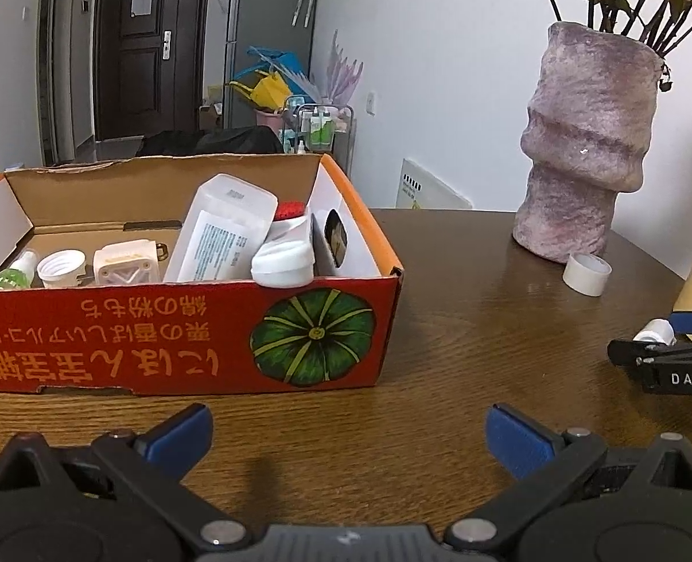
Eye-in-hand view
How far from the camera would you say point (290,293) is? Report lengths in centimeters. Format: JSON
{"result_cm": 18.3}
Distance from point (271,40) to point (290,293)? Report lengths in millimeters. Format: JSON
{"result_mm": 2759}
